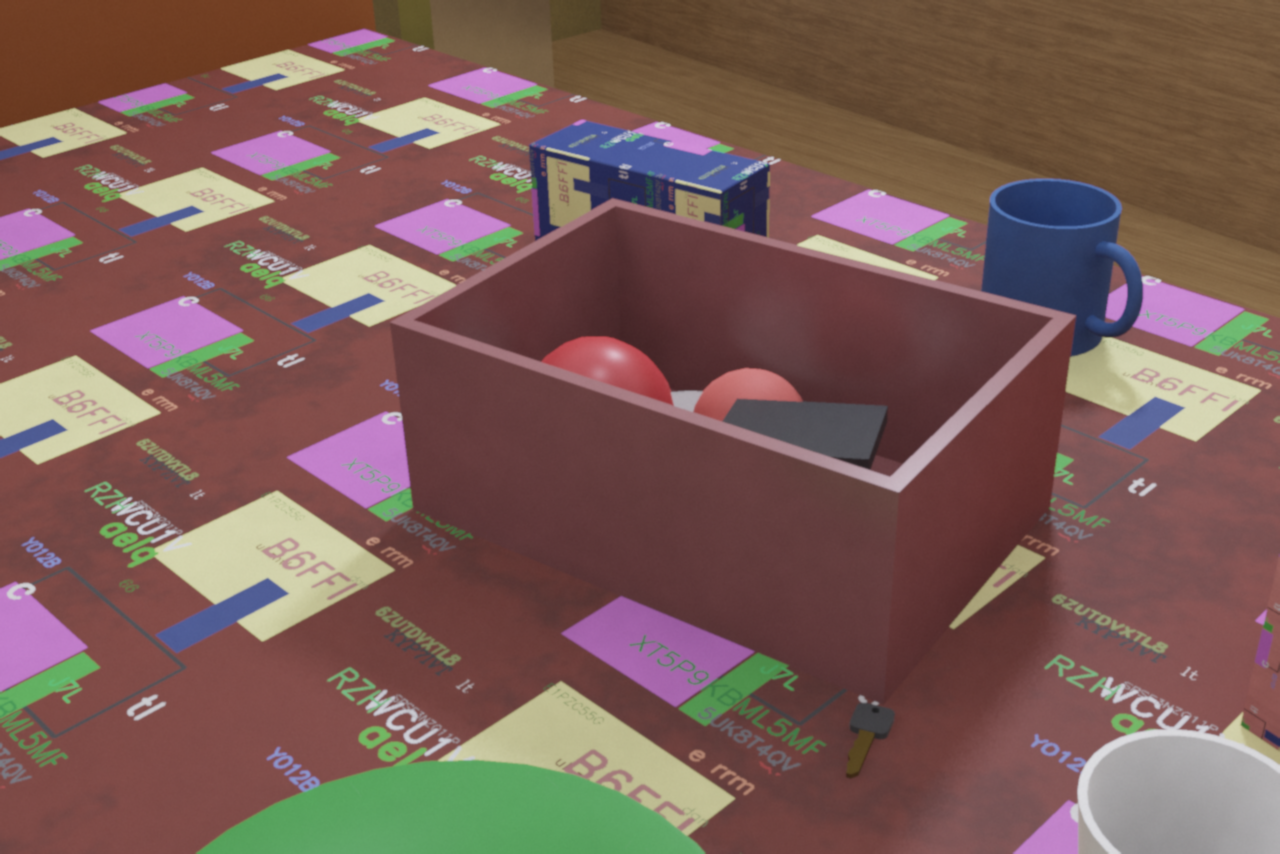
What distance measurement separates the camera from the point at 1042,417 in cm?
80.2

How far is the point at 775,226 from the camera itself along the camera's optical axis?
1.206 metres

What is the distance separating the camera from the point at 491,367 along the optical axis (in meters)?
0.782

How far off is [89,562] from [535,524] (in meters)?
0.248

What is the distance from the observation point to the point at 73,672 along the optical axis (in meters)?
0.759

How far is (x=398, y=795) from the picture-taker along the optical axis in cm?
66.2

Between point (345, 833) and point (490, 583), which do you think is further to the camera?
point (490, 583)

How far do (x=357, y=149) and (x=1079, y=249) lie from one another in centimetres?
68.3

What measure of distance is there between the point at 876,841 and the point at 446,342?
1.084ft

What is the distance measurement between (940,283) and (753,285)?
11.9 centimetres

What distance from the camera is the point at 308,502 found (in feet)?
2.903

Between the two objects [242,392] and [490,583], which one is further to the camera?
[242,392]

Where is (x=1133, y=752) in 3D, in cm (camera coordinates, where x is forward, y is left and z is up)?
(55.2, -17.8, -11.7)

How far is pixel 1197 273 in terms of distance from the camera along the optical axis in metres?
3.154

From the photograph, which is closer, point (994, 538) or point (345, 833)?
point (345, 833)

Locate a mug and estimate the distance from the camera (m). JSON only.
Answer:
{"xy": [1061, 254], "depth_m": 0.971}

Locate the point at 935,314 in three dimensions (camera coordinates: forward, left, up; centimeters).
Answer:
(84.0, -16.2, 6.2)

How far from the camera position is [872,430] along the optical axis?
0.774 m
